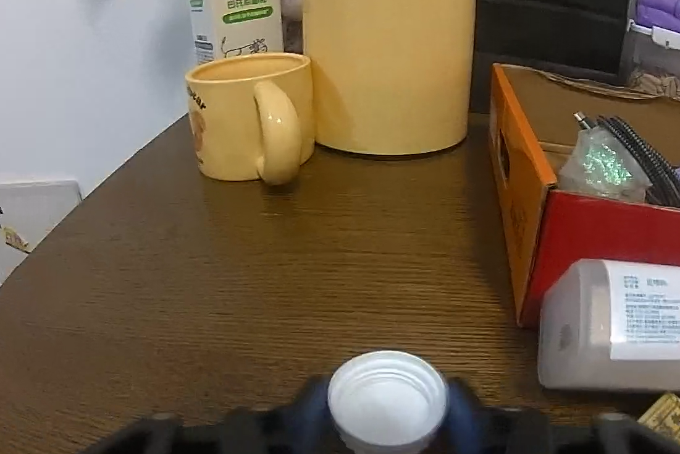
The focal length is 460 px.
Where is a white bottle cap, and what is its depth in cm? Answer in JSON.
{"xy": [386, 398], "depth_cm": 13.2}
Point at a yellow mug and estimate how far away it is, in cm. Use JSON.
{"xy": [252, 124], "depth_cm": 28.5}
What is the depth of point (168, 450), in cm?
7.9
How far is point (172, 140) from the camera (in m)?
0.39
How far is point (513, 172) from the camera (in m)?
0.23
